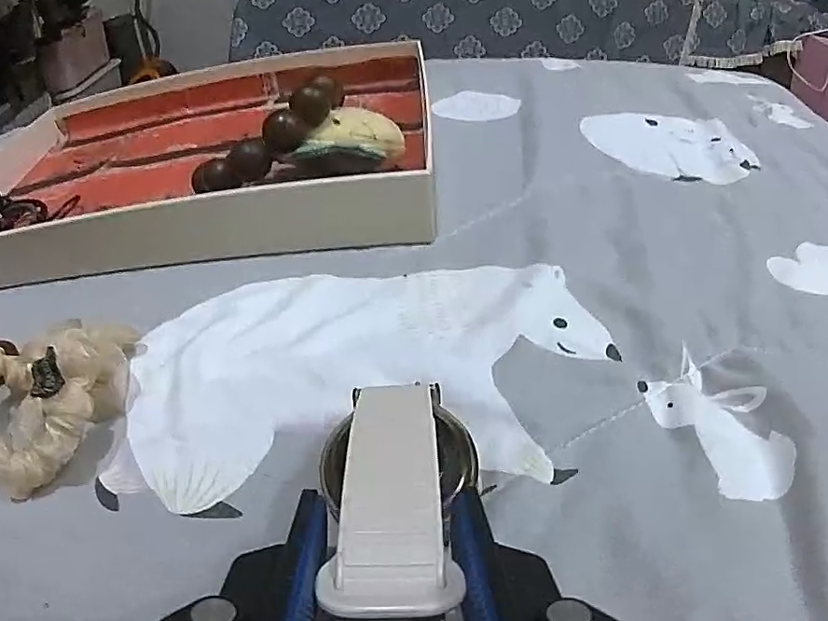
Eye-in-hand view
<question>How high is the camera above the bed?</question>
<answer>The camera is at 0.133m.</answer>
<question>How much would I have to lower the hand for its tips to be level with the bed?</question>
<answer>I'd estimate 0.017m.</answer>
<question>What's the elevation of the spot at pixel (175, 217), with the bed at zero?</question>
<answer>Its height is 0.024m.</answer>
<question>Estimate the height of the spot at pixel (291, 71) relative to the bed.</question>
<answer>It's 0.019m up.</answer>
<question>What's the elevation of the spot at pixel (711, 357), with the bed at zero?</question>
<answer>It's 0.000m up.</answer>
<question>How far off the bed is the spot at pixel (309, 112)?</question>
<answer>Its height is 0.049m.</answer>
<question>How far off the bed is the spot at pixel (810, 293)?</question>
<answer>Its height is 0.000m.</answer>
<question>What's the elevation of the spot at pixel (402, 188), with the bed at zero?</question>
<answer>It's 0.025m up.</answer>
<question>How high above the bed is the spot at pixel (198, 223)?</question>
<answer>It's 0.019m up.</answer>
